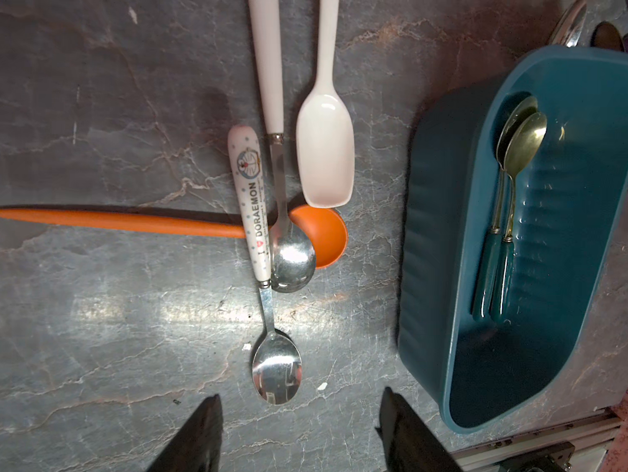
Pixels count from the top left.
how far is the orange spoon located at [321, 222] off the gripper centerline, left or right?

Right 1.2cm.

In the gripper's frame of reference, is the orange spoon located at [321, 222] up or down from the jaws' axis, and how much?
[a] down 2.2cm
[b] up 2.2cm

[b] up 2.2cm

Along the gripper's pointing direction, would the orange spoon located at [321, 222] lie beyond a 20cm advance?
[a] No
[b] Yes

[a] No

